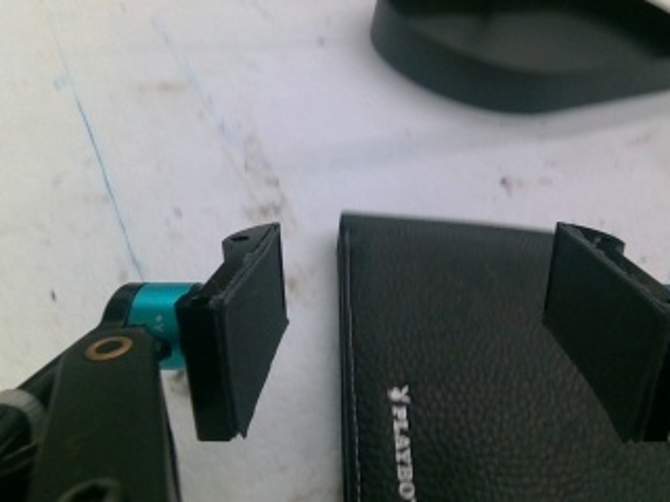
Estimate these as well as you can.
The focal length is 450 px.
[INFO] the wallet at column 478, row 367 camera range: 0.139 m.
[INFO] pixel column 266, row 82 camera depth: 0.252 m.
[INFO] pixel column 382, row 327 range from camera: 0.147 m.
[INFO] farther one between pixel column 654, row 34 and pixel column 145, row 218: Pixel column 654, row 34.
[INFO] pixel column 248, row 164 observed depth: 0.205 m.
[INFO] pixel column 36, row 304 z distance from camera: 0.148 m.
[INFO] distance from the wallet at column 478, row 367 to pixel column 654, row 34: 0.414 m.
